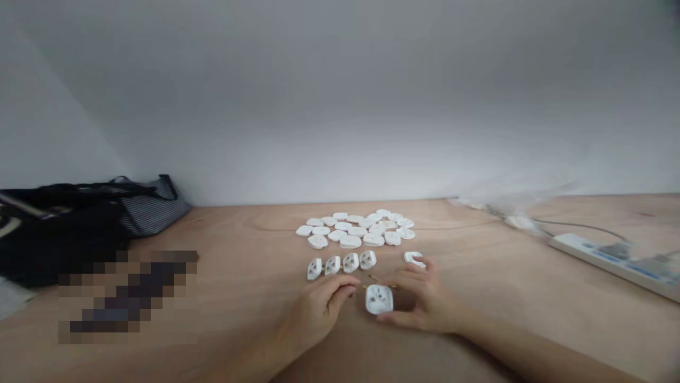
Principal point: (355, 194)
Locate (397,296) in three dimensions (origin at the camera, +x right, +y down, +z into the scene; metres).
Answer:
(0.069, 0.221, 0.283)

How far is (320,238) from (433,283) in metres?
0.27

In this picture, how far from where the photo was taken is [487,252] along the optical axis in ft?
1.26

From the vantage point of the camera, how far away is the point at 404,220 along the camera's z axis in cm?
51.6

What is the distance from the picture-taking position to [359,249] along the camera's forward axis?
1.295 feet

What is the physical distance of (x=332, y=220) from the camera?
51.9 cm

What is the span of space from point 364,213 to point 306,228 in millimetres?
189

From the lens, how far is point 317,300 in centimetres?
21.3

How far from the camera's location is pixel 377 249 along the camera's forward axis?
0.40 metres

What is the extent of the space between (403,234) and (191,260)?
0.50 m

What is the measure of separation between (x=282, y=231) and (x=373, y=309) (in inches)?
12.97

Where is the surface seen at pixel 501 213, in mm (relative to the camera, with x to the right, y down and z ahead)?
(478, 83, 562)

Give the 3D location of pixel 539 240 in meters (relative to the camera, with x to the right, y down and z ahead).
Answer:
(0.456, 0.151, 0.426)

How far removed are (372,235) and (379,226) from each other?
57mm

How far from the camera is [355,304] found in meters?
0.27

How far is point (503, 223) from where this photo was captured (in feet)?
1.64

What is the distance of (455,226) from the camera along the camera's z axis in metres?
0.49
